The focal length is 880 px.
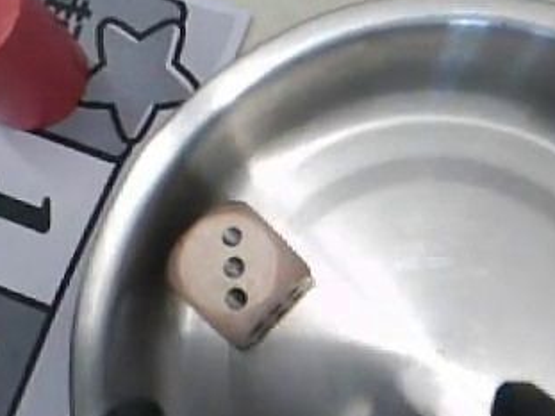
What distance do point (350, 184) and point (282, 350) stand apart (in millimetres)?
51

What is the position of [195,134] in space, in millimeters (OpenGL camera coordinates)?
(-20, 18, -213)

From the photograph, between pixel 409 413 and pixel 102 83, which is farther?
pixel 102 83

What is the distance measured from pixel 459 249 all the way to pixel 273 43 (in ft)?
0.263

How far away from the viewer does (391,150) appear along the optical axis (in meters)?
0.253

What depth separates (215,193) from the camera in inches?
9.44

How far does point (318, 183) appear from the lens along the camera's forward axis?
0.252 meters

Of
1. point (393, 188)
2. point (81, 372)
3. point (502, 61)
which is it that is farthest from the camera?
point (393, 188)

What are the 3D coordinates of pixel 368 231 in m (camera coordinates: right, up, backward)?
(0.026, -0.007, -0.250)

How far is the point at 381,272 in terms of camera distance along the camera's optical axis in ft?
0.813

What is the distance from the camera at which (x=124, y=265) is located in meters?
0.211

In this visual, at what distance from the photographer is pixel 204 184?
0.232m

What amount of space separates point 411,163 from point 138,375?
0.097m

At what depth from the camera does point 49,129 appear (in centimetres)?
26.4

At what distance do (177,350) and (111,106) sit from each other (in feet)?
0.251

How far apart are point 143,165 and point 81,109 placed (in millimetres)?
62

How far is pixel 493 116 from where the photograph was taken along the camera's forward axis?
25.1 cm

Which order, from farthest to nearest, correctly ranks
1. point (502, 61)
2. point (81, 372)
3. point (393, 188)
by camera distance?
1. point (393, 188)
2. point (502, 61)
3. point (81, 372)

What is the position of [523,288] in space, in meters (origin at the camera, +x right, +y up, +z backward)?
(0.069, -0.023, -0.245)

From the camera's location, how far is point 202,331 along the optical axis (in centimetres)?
24.5

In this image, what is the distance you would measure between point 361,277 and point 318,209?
23 mm

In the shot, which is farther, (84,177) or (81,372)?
(84,177)
